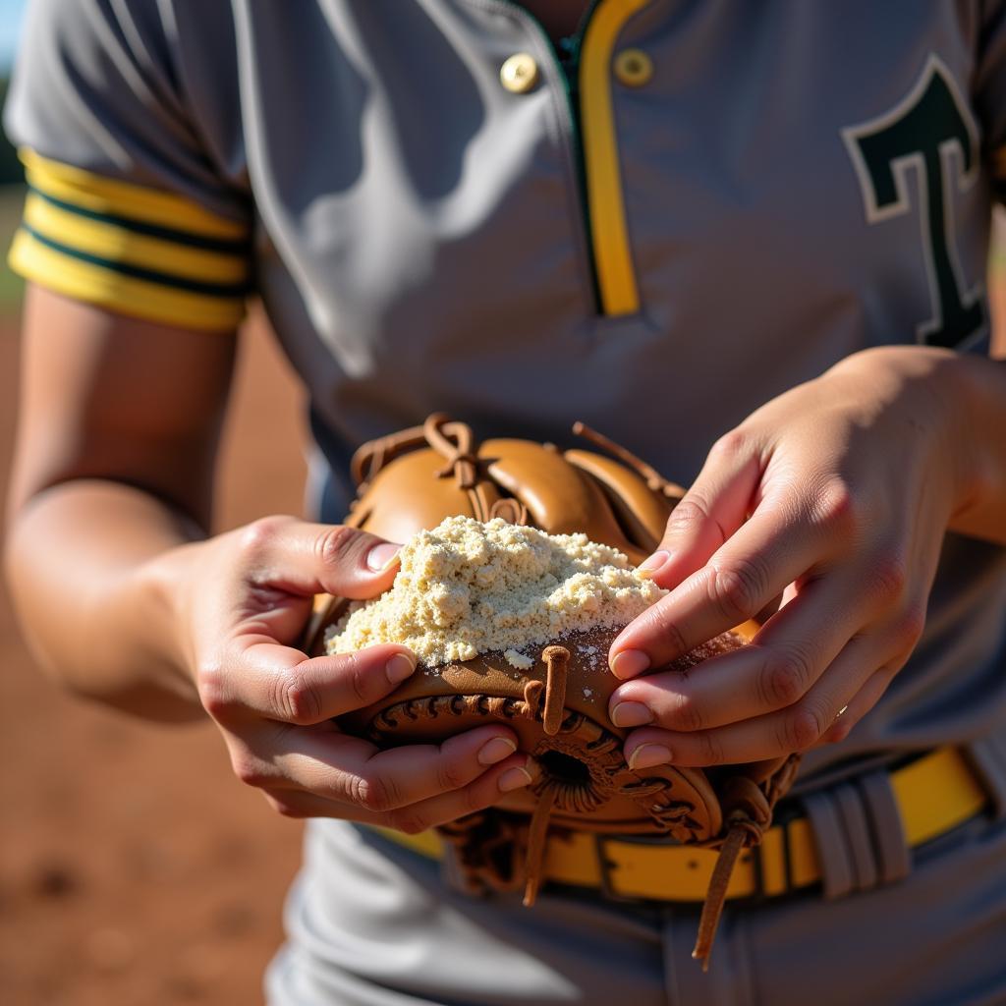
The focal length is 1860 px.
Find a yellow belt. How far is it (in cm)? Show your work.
Position in the image: (758, 868)
Opposite edges: (381, 833), (985, 803)
Size in the image = √((985 - 381)² + (833 - 803)²) = 605 px
Physical size ≈ 27.2 cm
Depth = focal length × physical size / size in the image = 1860 × 27.2 / 605 = 83.6 cm
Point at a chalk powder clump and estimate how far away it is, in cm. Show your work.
Position in the image: (495, 592)
Opposite edges: (329, 629), (655, 584)
Size in the image = √((655 - 329)² + (629 - 584)²) = 329 px
Physical size ≈ 12.9 cm
Depth = focal length × physical size / size in the image = 1860 × 12.9 / 329 = 72.9 cm
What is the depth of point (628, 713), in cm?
68.7
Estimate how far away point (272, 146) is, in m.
0.86
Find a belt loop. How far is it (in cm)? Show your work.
Position in the image: (885, 827)
Opposite edges: (872, 771), (897, 879)
Size in the image = √((897 - 872)² + (879 - 771)²) = 111 px
Physical size ≈ 5.0 cm
Depth = focal length × physical size / size in the image = 1860 × 5.0 / 111 = 83.8 cm
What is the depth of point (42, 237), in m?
0.94
